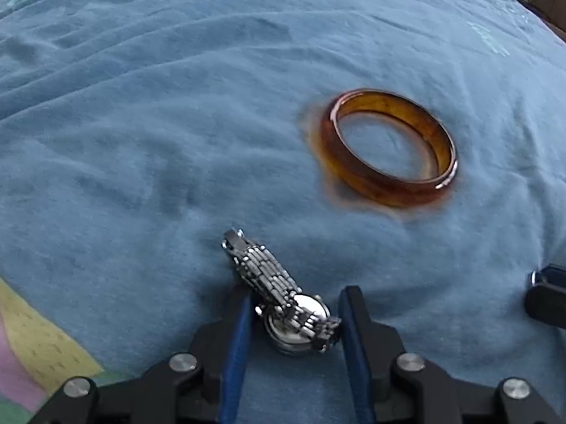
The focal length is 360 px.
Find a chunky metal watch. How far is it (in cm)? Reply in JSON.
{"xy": [301, 323], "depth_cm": 10.9}
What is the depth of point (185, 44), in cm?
19.8
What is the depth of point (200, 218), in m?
0.132
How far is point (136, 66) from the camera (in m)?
0.178
